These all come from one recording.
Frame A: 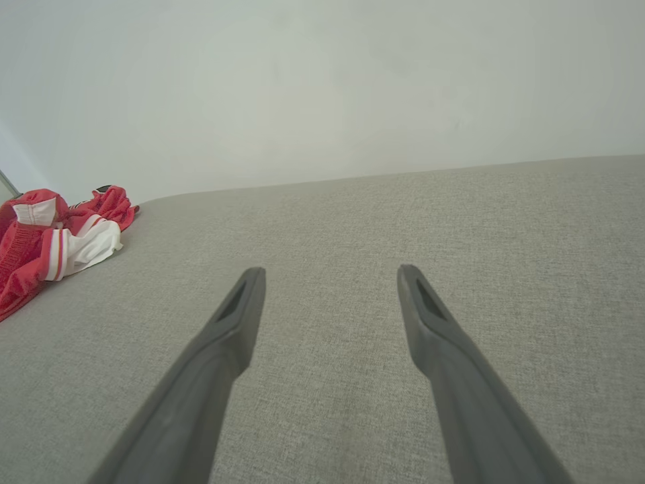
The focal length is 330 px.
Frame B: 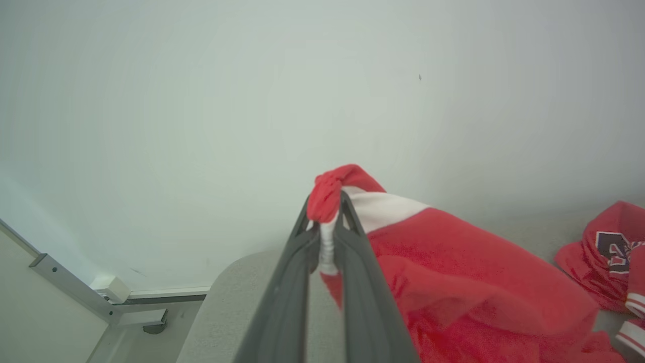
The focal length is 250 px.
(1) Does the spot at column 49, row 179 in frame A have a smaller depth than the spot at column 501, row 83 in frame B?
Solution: nope
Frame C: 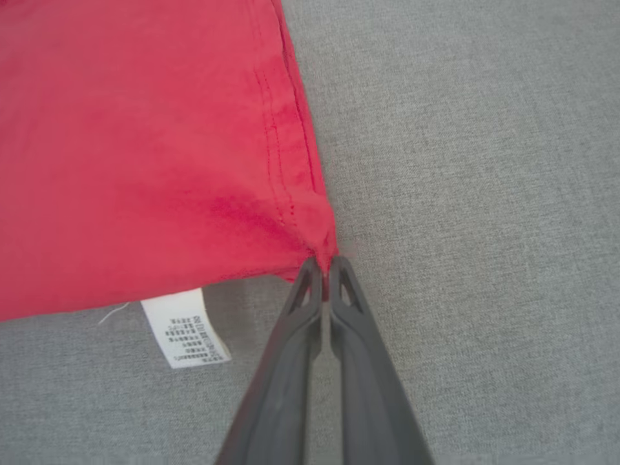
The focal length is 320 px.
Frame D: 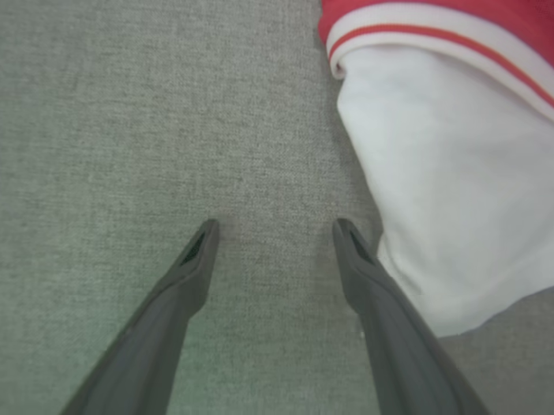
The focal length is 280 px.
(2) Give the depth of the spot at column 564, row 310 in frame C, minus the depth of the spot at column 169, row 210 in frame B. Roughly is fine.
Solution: -19 inches
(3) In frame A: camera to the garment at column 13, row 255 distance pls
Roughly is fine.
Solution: 15 inches
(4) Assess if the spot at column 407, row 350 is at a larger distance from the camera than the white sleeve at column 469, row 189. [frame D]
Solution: nope
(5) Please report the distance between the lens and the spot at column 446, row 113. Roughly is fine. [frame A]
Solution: 20 inches
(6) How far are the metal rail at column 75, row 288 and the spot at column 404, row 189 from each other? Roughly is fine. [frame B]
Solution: 38 inches
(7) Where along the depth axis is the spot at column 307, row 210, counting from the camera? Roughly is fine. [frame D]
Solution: 4 inches
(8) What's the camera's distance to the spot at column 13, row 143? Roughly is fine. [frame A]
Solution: 38 inches
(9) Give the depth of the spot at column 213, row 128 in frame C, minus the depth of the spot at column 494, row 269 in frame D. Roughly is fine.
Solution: 3 inches
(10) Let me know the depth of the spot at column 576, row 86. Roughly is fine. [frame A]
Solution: 16 inches
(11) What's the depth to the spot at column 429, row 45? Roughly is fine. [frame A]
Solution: 18 inches
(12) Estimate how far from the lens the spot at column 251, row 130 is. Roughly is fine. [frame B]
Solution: 19 inches
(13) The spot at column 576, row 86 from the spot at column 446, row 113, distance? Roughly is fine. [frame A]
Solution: 7 inches
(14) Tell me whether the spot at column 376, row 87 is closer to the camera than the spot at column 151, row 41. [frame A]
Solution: yep
